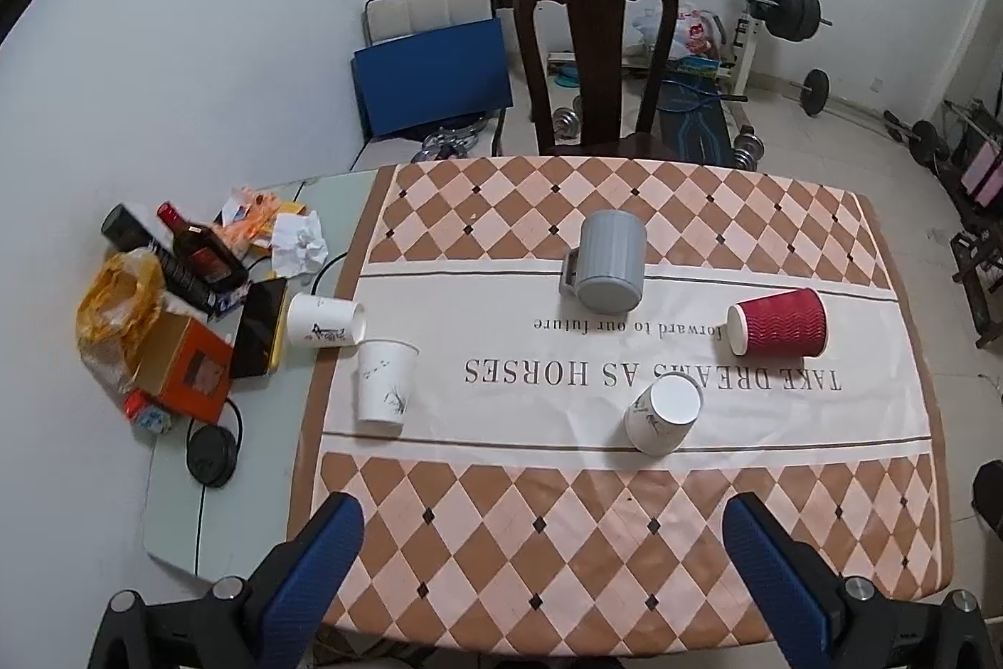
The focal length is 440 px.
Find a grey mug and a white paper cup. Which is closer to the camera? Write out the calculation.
Grey mug: pixel (609, 260), depth ≈ 46.7 cm
White paper cup: pixel (664, 415), depth ≈ 38.7 cm
Depths: 38.7 < 46.7
Answer: white paper cup
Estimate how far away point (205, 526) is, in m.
0.434
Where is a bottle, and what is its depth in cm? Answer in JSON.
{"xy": [203, 248], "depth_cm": 48.6}
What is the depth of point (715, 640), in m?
0.371
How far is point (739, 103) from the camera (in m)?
1.780
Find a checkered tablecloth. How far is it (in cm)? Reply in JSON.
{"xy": [609, 547], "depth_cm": 42.2}
